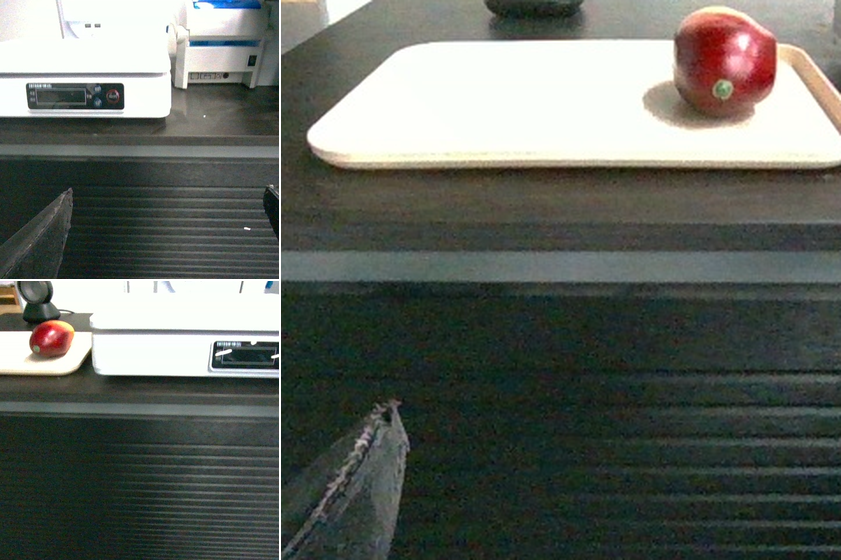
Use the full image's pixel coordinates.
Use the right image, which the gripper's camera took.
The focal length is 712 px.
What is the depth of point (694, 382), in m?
0.358
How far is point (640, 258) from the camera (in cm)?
33.2
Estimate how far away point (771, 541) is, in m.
0.412
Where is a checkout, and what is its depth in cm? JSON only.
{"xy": [574, 407], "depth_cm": 36.4}
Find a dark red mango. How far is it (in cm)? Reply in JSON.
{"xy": [725, 58], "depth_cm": 40.1}
